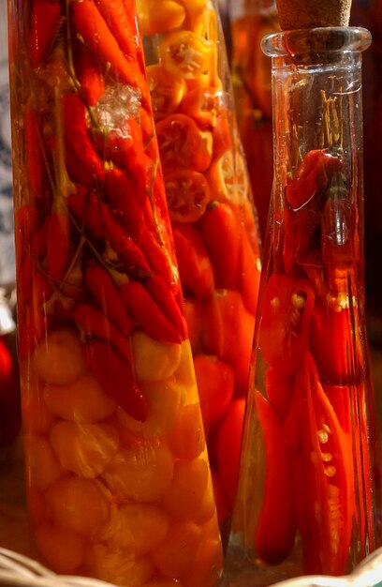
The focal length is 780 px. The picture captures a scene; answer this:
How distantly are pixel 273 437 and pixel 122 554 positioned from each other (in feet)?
0.30

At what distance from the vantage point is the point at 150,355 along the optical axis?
36cm

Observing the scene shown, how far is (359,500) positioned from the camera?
388 mm

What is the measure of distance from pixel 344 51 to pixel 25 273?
179 millimetres

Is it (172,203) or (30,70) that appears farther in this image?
(172,203)

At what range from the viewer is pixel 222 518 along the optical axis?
0.43m

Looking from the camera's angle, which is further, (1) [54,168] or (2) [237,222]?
(2) [237,222]

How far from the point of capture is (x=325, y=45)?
35 cm

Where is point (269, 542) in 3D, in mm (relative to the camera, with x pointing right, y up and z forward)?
(40, -128, 399)

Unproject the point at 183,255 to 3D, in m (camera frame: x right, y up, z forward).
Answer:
(0.00, 0.02, 0.42)

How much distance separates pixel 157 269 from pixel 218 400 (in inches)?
4.0

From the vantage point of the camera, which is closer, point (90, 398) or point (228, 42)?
point (90, 398)

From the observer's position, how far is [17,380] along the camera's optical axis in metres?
0.56

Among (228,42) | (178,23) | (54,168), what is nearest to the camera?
(54,168)

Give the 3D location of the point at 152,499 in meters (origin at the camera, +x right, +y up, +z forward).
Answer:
(-0.02, -0.10, 0.37)

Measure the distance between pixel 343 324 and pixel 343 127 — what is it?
3.7 inches

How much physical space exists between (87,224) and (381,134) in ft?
1.47

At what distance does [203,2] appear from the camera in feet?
1.38

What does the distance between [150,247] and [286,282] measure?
68 mm

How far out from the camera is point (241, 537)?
411mm

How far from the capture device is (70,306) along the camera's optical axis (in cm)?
35

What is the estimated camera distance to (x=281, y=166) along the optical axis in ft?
1.23

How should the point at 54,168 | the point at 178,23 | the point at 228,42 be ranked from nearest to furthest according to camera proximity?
the point at 54,168, the point at 178,23, the point at 228,42
